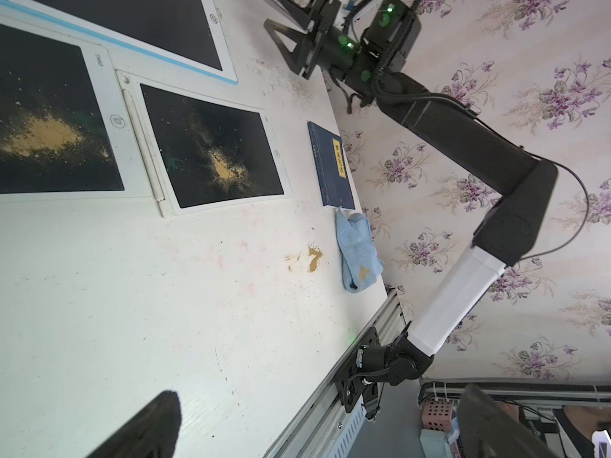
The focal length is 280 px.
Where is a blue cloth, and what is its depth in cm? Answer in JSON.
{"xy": [363, 268], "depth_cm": 64.4}
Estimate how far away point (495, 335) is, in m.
0.76
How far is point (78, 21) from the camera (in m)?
0.29
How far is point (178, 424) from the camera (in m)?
0.10
